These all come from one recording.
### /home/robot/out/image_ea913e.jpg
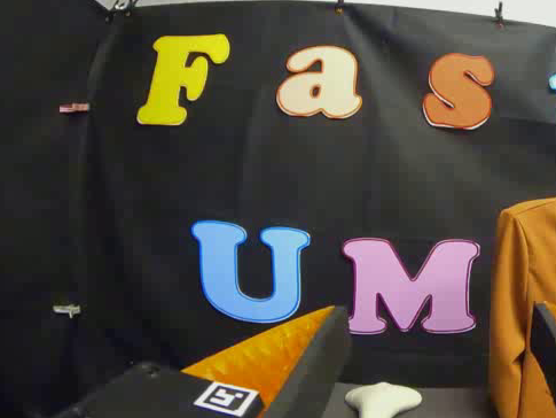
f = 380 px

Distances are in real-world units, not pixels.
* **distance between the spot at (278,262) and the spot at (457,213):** 48.4 cm.
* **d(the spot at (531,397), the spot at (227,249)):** 77.9 cm.
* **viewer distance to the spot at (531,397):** 34.4 cm.
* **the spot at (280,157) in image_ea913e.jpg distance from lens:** 95.9 cm.
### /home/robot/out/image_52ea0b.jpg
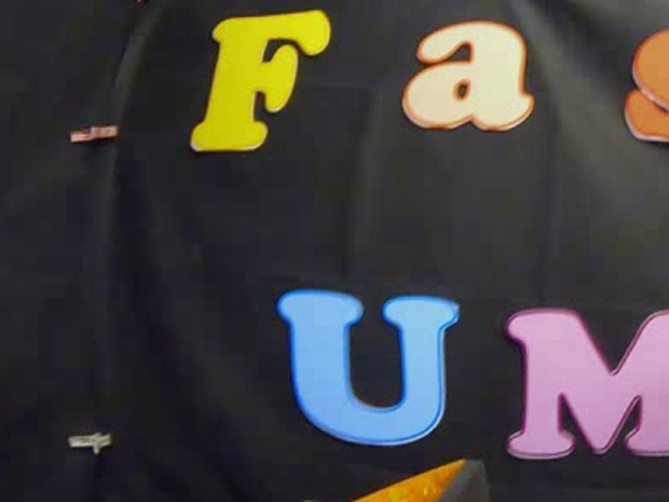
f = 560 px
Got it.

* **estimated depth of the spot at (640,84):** 84.3 cm.
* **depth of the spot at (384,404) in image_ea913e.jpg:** 49.8 cm.
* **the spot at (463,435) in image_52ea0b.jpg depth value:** 90.7 cm.
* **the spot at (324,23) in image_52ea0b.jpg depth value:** 102.3 cm.
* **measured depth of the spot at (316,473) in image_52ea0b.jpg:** 97.9 cm.
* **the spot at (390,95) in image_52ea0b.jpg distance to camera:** 97.0 cm.
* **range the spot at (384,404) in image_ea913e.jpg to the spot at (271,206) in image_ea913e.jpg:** 60.4 cm.
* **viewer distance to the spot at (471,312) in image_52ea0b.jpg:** 91.2 cm.
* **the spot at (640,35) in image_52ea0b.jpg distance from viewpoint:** 84.7 cm.
